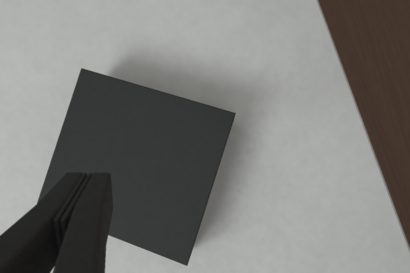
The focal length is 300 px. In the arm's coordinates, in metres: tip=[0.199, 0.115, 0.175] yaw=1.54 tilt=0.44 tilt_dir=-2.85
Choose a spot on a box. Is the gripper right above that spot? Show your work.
Box: pixel (144, 158)
Spot straight below the gripper: (148, 176)
Offset right in the picture ≈ -0.002 m
Offset up in the picture ≈ 0.012 m
Picture right, in the arm's axes = (cos(yaw), sin(yaw)) = (cos(1.54), sin(1.54)) = (0.031, 1.000)
Picture up, in the arm's axes = (-sin(yaw), cos(yaw)) = (-1.000, 0.031)
Move = offset right · picture right + offset up · picture up = -0.002 · (0.031, 1.000) + 0.012 · (-1.000, 0.031) = (-0.012, -0.002) m
Target = tip + move = (0.199, 0.115) + (-0.012, -0.002) = (0.187, 0.113) m
Distance to move = √((-0.012)² + (-0.002)²) = 0.012 m
Lined up (within 0.02 m)? 0.012 < 0.02, so yes
